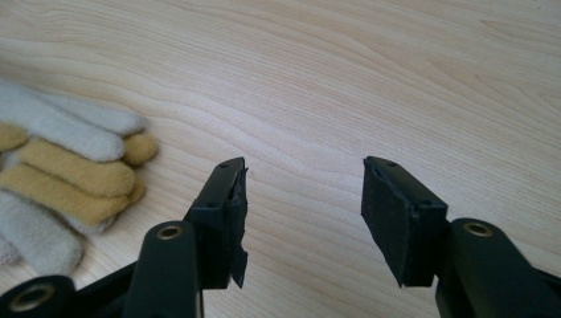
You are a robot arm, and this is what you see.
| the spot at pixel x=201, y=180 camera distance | 18.6 centimetres. |
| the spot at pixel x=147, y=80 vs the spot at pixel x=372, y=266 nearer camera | The spot at pixel x=372, y=266. |
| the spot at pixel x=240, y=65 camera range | 22.2 centimetres. |
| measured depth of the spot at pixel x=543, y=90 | 19.6 centimetres. |
